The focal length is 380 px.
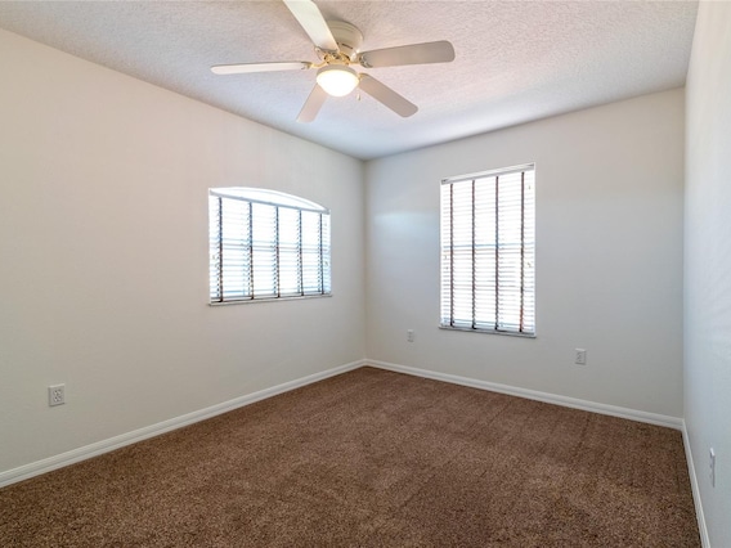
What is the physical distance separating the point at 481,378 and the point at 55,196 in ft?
12.2

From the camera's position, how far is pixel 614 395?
3.03m

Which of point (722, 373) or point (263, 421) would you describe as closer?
point (722, 373)

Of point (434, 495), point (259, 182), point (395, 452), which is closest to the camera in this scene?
point (434, 495)

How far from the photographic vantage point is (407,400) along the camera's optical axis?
3.50 metres

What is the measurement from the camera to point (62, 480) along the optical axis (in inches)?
91.4

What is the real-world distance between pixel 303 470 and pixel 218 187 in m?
2.35

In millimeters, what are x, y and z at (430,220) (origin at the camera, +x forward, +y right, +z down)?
(4175, 733, -595)

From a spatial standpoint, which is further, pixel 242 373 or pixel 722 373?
pixel 242 373

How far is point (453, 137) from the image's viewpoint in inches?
151

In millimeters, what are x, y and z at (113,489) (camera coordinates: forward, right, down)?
(2207, -1413, 1216)

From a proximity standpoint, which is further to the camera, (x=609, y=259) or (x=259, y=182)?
(x=259, y=182)

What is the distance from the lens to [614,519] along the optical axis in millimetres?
1806

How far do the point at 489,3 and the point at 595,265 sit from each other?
2.23 m

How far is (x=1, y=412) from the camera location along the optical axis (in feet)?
7.49

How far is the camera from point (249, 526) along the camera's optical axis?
6.08 ft

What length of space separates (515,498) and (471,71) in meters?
2.64

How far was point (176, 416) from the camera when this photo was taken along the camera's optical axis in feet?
10.0

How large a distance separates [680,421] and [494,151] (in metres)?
2.73

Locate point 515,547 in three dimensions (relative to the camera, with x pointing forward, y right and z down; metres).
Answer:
(1.65, 0.67, 1.21)

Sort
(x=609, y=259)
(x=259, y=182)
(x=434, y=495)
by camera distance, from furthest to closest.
1. (x=259, y=182)
2. (x=609, y=259)
3. (x=434, y=495)

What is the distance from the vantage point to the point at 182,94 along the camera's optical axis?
9.95 feet

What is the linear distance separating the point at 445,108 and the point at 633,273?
6.68 ft
